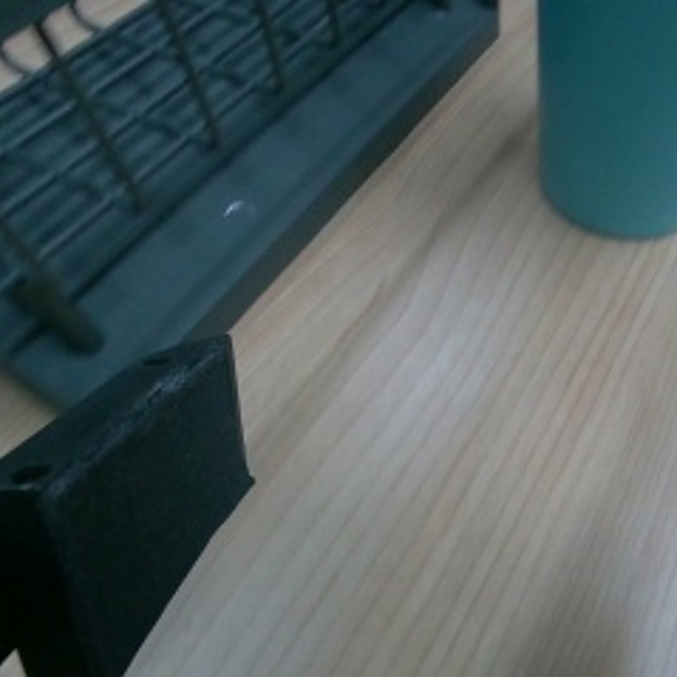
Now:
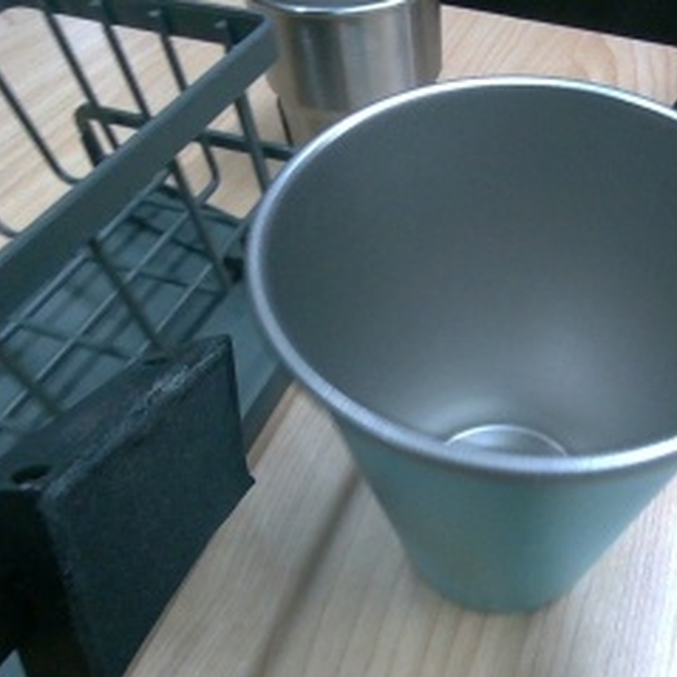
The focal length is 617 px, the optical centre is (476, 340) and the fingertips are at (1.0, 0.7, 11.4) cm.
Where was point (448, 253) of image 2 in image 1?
out of view
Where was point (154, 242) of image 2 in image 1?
out of view
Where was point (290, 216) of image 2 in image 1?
out of view
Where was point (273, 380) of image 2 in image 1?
[470, 43]
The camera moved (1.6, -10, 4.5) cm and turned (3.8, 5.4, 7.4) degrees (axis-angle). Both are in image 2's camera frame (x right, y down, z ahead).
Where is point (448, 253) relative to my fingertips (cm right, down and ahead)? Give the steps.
In image 1: out of view, so can't triangulate
Depth by eye ≈ 14.5 cm
Right of the camera = (x - centre x) · depth / focal length = (448 - 476) · 14.5 / 617 = -0.7 cm
Down from the camera = (y - centre y) · depth / focal length = (253 - 340) · 14.5 / 617 = -2.0 cm
From the fingertips = (right, down, depth) - fingertips = (-0.7, -2.0, 14.5) - (1.0, 0.7, 11.4) = (-1.7, -2.7, 3.1) cm
Would closing now pinch that exact spot? no
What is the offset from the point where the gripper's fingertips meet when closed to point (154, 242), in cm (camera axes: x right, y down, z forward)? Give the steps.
In image 1: out of view, so can't triangulate
Depth by eye ≈ 21.5 cm
Right of the camera = (x - centre x) · depth / focal length = (154 - 476) · 21.5 / 617 = -11.2 cm
Down from the camera = (y - centre y) · depth / focal length = (242 - 340) · 21.5 / 617 = -3.4 cm
From the fingertips = (right, down, depth) - fingertips = (-11.2, -3.4, 21.5) - (1.0, 0.7, 11.4) = (-12.2, -4.1, 10.1) cm
Would closing now pinch that exact spot? no
